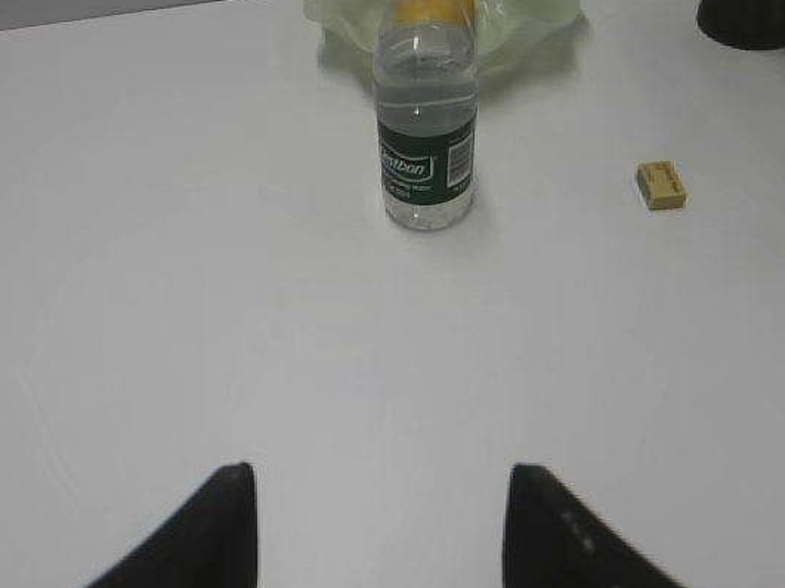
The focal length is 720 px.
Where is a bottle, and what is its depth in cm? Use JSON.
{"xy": [426, 52], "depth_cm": 37.7}
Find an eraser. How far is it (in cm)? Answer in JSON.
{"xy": [660, 182], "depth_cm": 46.1}
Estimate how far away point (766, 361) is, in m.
0.388
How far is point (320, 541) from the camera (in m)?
0.344
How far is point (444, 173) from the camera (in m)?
0.427
